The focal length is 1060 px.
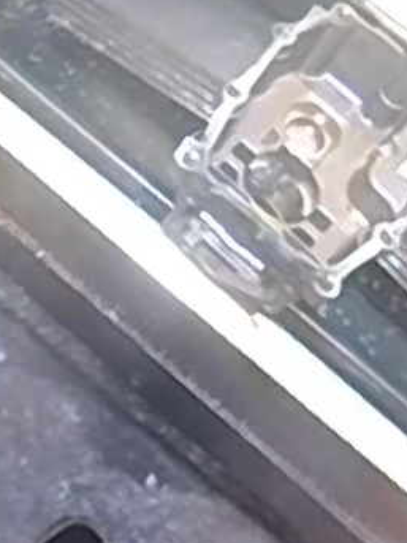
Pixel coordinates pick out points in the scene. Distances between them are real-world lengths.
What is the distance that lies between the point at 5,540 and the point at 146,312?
0.40 m

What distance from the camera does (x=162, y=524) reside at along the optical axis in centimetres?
141.2

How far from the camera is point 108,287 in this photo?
3.843 feet

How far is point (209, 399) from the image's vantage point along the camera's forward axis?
1181mm

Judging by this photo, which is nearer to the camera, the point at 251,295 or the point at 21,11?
the point at 251,295

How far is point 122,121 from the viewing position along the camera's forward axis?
3.940 ft

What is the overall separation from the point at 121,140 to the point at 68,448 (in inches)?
16.79

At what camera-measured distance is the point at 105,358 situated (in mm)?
1435

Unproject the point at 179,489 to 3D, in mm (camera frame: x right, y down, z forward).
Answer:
(-33, 277, 1422)

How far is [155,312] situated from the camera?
117.0cm

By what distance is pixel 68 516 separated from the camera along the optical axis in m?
1.38

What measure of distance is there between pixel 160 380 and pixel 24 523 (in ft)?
0.81

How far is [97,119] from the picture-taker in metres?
1.20

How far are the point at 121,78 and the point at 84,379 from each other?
1.474 feet

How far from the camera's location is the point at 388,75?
917 mm

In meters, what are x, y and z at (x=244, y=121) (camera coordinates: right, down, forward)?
(0.036, -0.130, 0.923)

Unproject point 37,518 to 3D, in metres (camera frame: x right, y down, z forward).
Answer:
(-0.210, 0.308, 1.377)

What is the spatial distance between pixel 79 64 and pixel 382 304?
0.42 metres

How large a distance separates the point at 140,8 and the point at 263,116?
0.23 m

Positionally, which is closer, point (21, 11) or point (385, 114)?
point (385, 114)

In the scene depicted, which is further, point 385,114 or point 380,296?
point 380,296
